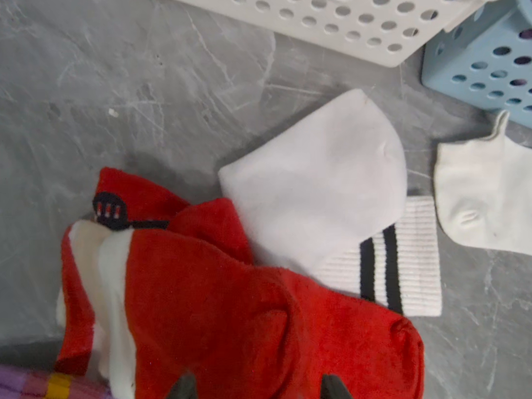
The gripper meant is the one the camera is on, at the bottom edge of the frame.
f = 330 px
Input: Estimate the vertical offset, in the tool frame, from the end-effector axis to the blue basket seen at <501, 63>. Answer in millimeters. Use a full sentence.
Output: For the arm to point straight at the blue basket seen at <501, 63>, its up/down shift in the end effector's frame is 71mm up.
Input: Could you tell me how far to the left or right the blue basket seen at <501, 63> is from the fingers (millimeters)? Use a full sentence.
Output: Relative to the jaws, the side-to-side position of the blue basket seen at <501, 63> is 144mm to the right.
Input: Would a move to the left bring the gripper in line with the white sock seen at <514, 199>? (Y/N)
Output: N.
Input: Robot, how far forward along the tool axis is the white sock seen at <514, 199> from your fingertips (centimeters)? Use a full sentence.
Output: To be level with the white sock seen at <514, 199>, the gripper must still advance 15.6cm.
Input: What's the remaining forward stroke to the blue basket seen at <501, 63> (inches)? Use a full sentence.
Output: The approach-axis offset between the TCP and the blue basket seen at <501, 63> is 5.9in.
